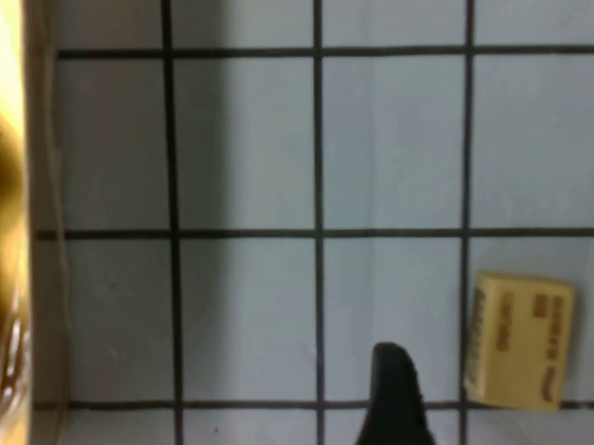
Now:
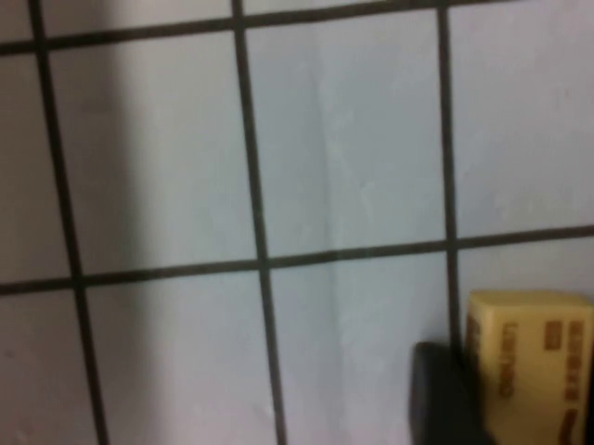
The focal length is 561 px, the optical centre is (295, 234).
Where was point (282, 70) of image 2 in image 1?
[348, 89]
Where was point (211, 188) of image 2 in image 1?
[284, 173]
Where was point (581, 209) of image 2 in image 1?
[564, 212]
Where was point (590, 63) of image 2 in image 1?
[578, 103]
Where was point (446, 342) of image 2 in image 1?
[454, 308]
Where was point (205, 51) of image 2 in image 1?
[292, 70]
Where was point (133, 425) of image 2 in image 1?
[204, 354]
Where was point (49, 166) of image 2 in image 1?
[164, 145]
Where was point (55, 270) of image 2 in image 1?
[158, 223]
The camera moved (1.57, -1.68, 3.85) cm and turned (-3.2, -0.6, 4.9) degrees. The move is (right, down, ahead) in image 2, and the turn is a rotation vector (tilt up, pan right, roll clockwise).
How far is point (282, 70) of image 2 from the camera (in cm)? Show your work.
Same point in image 1: (348, 89)
Lens distortion: small
Without the rotation = (348, 89) rotated by (3.2, 0.6, -4.9) degrees = (341, 51)
Parallax in x = 341 - 282 = 59 px
Pixels from centre = 341 - 295 = 46 px
Depth = (focal length * move right - pixels from centre * move ahead) / parallax = (561 * 1.57 - 46 * 3.85) / 59 = (880.77 - 177.1) / 59 = 703.67 / 59 = 11.9 cm
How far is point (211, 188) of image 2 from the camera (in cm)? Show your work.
Same point in image 1: (284, 173)
Lens distortion: small
Without the rotation = (284, 173) rotated by (3.2, 0.6, -4.9) degrees = (283, 142)
Parallax in x = 283 - 211 = 72 px
Pixels from centre = 283 - 295 = -12 px
Depth = (focal length * move right - pixels from centre * move ahead) / parallax = (561 * 1.57 - (-12) * 3.85) / 72 = (880.77 - (-46.2)) / 72 = 926.97 / 72 = 12.9 cm
